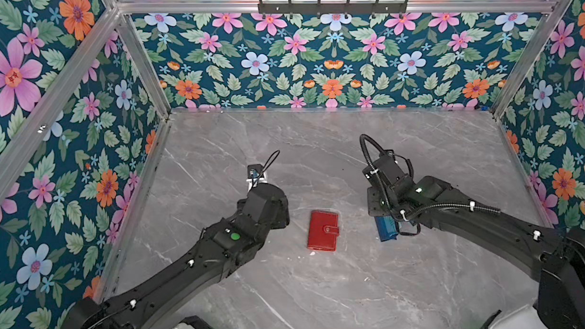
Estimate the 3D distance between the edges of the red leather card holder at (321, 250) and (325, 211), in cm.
10.6
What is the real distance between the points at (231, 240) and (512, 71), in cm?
103.2
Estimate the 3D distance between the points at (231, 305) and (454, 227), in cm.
56.5
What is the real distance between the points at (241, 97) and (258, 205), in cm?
68.3
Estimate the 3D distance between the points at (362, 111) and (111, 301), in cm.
96.3
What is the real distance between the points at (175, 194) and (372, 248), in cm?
58.7
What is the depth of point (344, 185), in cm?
104.1
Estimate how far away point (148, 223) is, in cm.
96.6
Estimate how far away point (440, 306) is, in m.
0.83
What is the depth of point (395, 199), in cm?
64.4
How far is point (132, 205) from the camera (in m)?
1.06
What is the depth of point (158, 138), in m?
1.22
